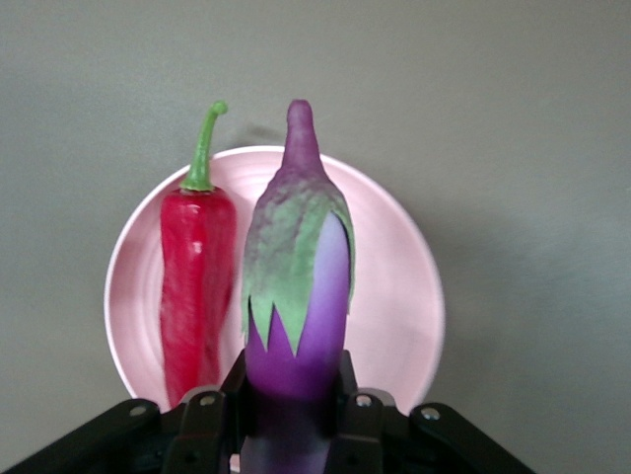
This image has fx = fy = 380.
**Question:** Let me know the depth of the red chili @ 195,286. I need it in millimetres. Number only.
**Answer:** 197

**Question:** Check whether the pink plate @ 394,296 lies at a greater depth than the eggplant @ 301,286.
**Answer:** Yes

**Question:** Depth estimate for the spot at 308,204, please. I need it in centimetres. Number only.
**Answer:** 10.2

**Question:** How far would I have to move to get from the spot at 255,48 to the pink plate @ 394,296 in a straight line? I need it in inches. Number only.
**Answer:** 6.8

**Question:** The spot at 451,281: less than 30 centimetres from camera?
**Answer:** Yes

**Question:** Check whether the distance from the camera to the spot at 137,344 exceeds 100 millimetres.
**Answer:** Yes

